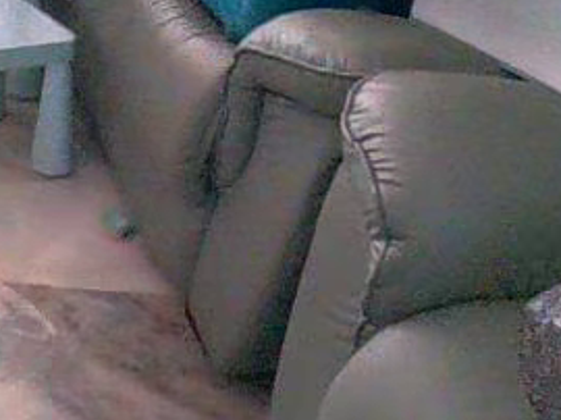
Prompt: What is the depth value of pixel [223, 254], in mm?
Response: Approx. 1192mm

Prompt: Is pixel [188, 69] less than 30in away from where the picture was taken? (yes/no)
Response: No

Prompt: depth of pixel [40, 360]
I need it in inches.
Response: Approx. 48.7in

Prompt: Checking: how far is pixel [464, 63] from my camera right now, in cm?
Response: Approx. 99.9cm

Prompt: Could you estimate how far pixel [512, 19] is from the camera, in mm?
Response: Approx. 991mm

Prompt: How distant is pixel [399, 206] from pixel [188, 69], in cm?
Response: Approx. 51.7cm

